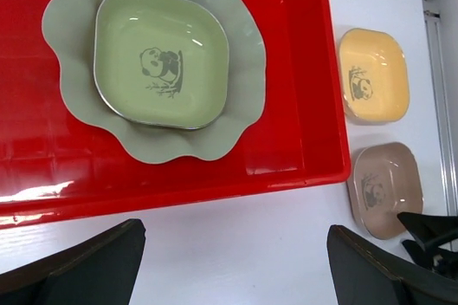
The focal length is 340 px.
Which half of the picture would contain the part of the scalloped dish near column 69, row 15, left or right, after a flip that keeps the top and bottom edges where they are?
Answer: right
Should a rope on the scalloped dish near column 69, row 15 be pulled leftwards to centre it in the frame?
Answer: no
